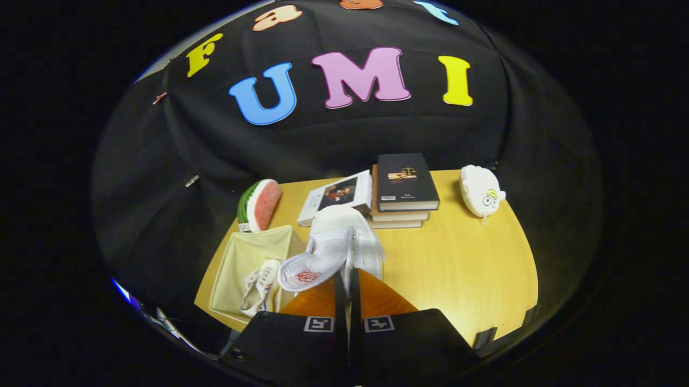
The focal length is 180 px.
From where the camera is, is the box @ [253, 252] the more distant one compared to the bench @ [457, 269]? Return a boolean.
True

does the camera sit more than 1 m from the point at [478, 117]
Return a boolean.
False

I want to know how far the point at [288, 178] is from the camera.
Approximately 89.4 cm.

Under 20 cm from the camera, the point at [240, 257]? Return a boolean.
False

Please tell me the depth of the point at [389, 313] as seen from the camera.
I'd estimate 7.0 cm.

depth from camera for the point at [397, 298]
The depth is 8.6 cm.

